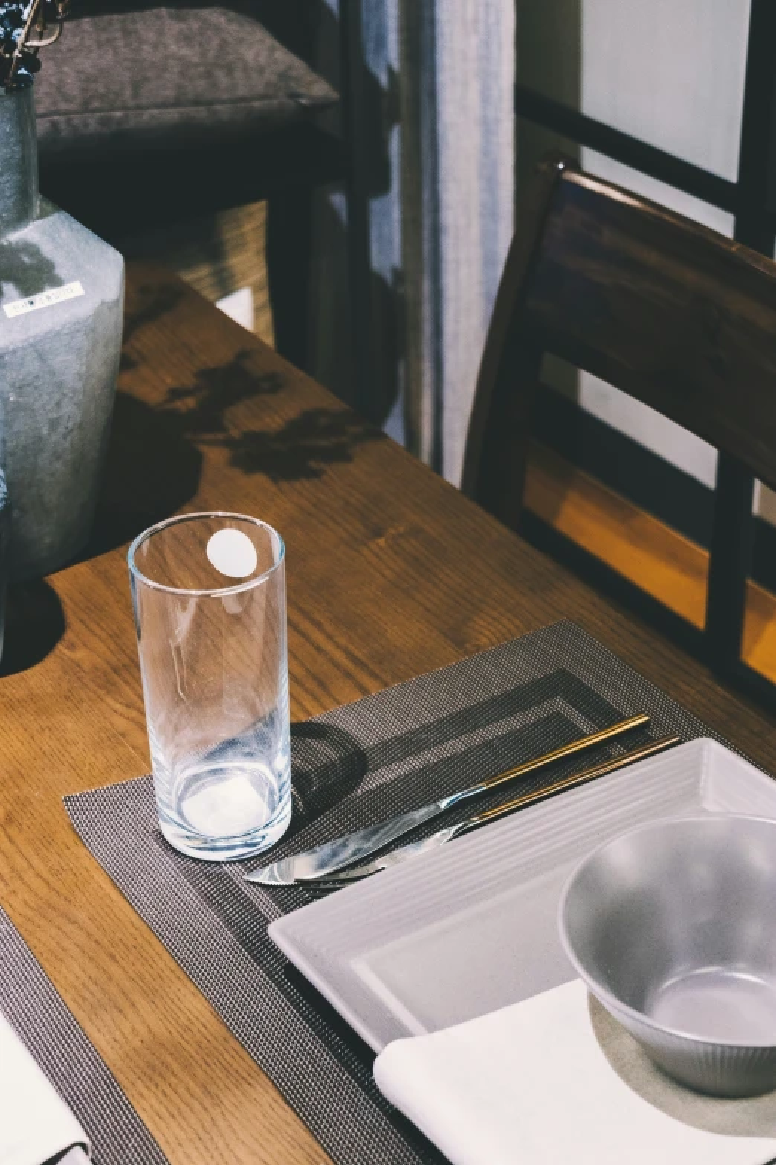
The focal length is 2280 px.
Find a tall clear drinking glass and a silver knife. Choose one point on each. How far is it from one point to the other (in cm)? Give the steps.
Tall clear drinking glass: pixel (216, 680), depth ≈ 103.0 cm
Silver knife: pixel (415, 817), depth ≈ 105.1 cm
Offset in the image plane ≈ 11.1 cm
Depth offset = 105.1 - 103.0 = 2.1 cm
Straight-line distance = √(offset in the image plane² + depth offset²) = √(11.1² + 2.1²) = 11.3 cm
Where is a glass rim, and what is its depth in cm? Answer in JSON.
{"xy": [205, 589], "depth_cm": 102.2}
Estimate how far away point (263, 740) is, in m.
1.047
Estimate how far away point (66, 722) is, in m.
1.133
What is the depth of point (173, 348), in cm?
148.5
